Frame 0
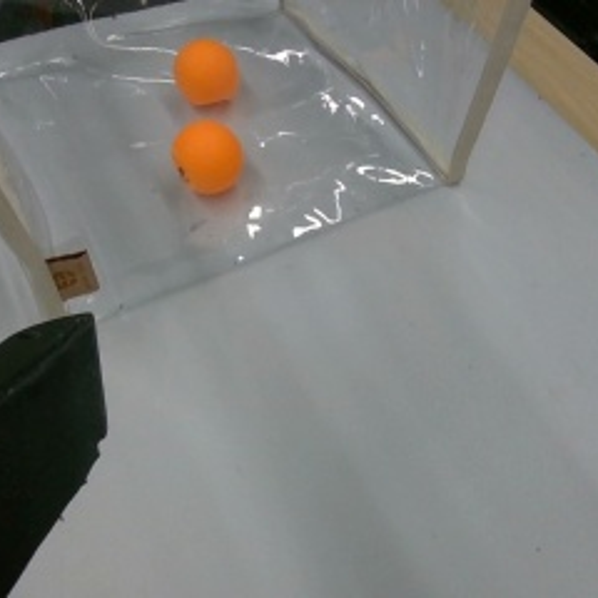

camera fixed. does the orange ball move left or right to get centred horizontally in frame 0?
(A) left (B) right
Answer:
(B) right
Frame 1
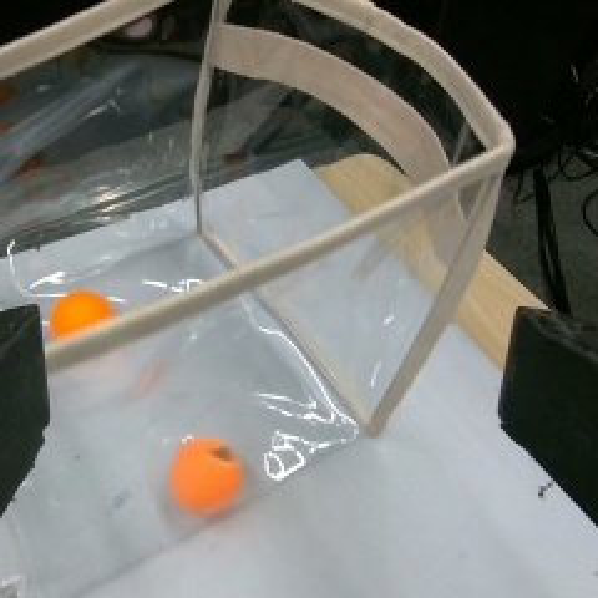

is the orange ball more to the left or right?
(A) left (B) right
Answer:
(A) left
